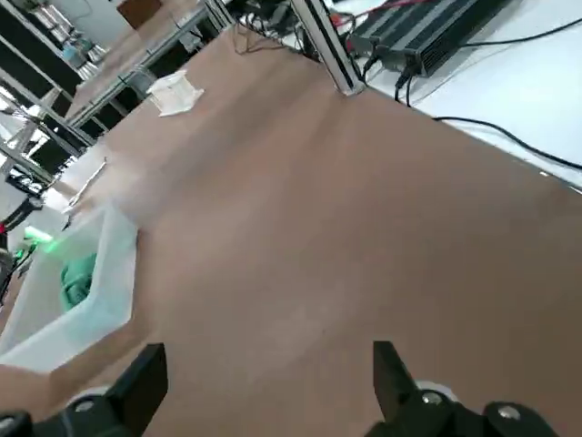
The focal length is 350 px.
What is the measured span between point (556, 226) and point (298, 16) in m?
0.539

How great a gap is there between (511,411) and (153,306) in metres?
0.671

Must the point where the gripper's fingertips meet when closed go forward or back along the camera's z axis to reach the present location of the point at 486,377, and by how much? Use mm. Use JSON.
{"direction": "forward", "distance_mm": 165}

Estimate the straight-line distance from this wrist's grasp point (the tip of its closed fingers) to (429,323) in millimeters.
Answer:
275

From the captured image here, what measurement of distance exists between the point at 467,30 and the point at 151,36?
236.4 centimetres

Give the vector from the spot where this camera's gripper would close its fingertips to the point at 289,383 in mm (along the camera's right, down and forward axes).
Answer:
(5, 143, 268)

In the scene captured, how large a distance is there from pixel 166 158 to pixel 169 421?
787 millimetres

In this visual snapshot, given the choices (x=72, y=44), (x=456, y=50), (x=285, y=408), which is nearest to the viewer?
(x=285, y=408)

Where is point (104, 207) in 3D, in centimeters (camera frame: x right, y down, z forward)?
(-44.6, -3.0, 83.0)

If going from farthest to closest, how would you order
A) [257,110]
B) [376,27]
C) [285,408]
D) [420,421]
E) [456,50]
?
[257,110] > [376,27] > [456,50] > [285,408] > [420,421]

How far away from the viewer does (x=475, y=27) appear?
0.618 m

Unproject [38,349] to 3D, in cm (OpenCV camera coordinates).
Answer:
(-47.1, 24.0, 64.8)

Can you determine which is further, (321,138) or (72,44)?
(72,44)

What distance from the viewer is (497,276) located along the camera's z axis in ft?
1.200

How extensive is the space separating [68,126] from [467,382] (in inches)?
100.47

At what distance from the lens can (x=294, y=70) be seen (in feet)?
3.130

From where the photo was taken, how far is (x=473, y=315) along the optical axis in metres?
0.357

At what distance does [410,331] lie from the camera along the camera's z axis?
0.382 meters

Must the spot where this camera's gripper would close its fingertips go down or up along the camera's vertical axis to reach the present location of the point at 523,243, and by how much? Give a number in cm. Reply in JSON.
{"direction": "up", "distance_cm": 3.0}

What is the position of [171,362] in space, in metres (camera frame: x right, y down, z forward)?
(-0.191, 0.226, 0.553)

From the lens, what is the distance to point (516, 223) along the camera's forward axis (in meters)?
0.388

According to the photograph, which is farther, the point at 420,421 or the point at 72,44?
the point at 72,44

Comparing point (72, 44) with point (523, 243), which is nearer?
point (523, 243)

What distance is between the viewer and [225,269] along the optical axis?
24.29 inches

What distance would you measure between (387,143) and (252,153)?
0.339 metres

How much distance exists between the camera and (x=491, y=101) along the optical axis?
51.6 centimetres

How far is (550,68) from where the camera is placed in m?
0.494
